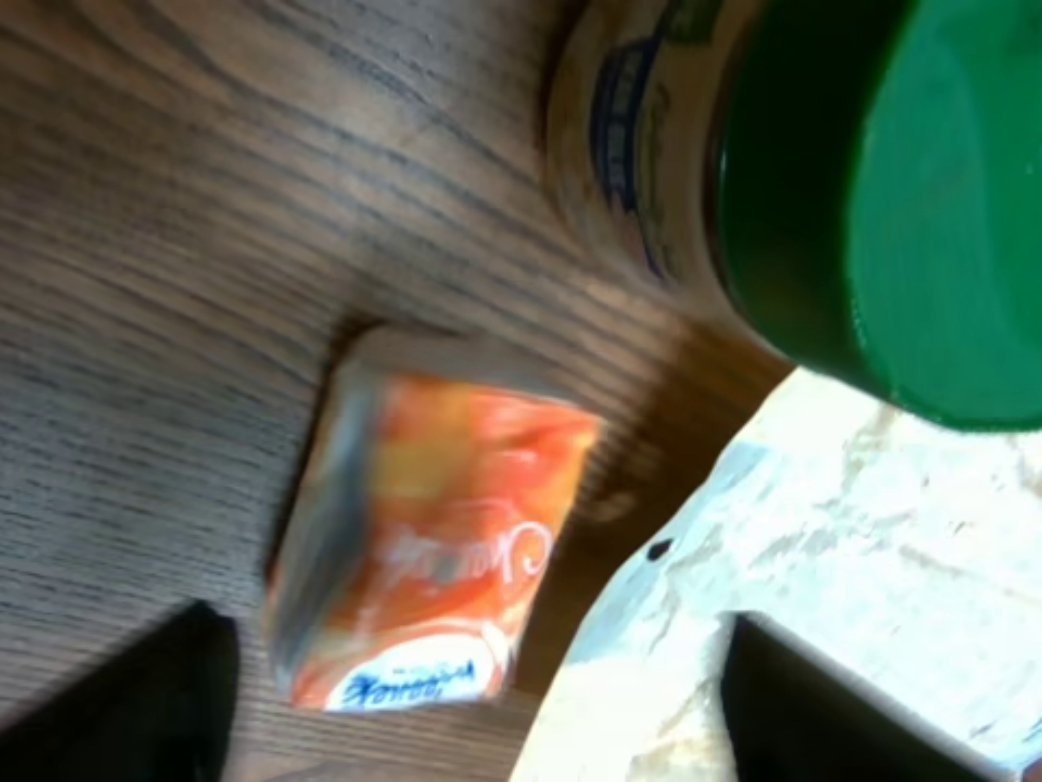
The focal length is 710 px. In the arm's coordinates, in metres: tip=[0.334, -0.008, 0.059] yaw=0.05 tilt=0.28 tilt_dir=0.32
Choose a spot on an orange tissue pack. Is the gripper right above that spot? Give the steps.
Orange tissue pack: pixel (452, 442)
Where the gripper would land: (422, 535)
Offset right in the image ≈ 0.006 m
Offset up in the image ≈ 0.015 m
Image right, in the arm's axes = (cos(yaw), sin(yaw)) = (cos(0.05), sin(0.05)) = (0.999, 0.050)
Image up, in the arm's axes = (-sin(yaw), cos(yaw)) = (-0.050, 0.999)
Move = offset right × image right + offset up × image up = 0.006 × (0.999, 0.050) + 0.015 × (-0.050, 0.999) = (0.005, 0.015) m
Target = tip + move = (0.334, -0.008) + (0.005, 0.015) = (0.339, 0.007) m
Distance to move = √(0.005² + 0.015²) = 0.016 m
Lined up (within 0.02 m)? 0.016 < 0.02, so yes
